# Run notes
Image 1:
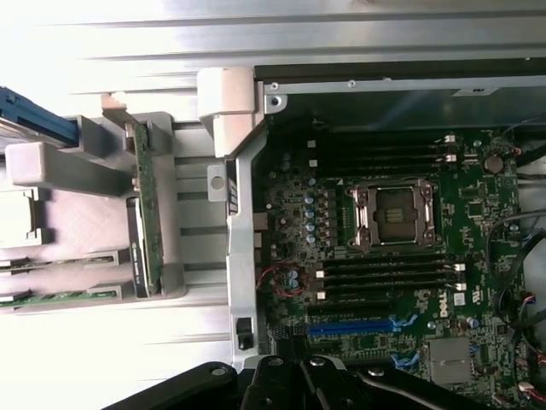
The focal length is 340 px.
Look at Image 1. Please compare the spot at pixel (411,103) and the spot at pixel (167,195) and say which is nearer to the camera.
spot at pixel (411,103)

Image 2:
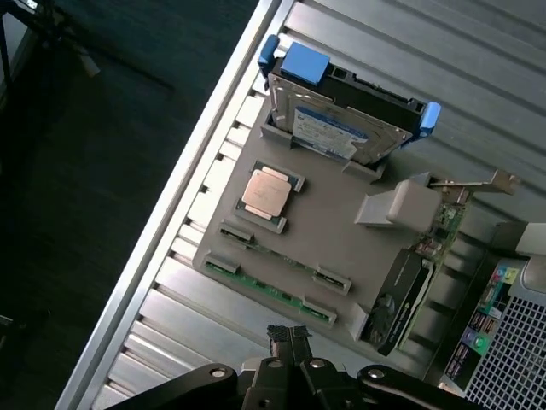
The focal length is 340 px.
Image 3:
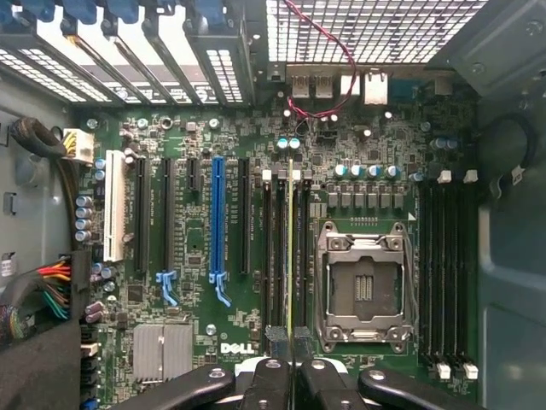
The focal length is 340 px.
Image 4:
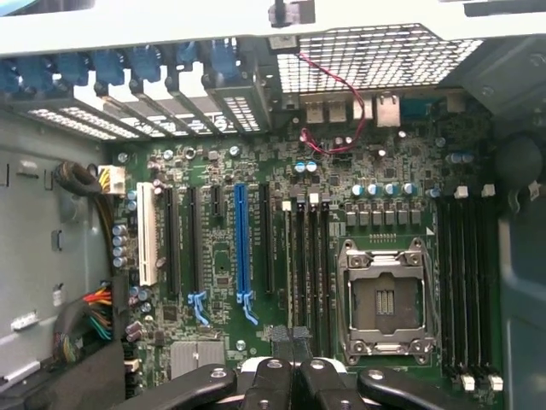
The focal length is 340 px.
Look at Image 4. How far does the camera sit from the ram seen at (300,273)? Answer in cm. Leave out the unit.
28.3

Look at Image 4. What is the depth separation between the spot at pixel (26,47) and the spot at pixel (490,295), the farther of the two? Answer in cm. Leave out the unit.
12.5

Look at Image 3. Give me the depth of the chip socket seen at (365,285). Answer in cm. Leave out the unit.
26.6

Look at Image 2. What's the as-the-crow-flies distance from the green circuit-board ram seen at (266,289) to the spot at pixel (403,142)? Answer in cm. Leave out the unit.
19.5

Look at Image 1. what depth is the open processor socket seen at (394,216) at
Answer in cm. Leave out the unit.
36.3

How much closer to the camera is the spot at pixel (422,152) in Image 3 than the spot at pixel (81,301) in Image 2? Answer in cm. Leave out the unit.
95.9

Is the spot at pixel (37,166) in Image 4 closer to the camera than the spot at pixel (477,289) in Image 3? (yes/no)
Yes.

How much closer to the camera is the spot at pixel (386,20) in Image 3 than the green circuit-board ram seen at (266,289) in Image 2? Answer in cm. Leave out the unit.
15.9

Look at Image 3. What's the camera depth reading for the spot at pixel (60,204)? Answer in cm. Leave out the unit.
26.3

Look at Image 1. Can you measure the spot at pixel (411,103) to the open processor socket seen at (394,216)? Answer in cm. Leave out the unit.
12.6

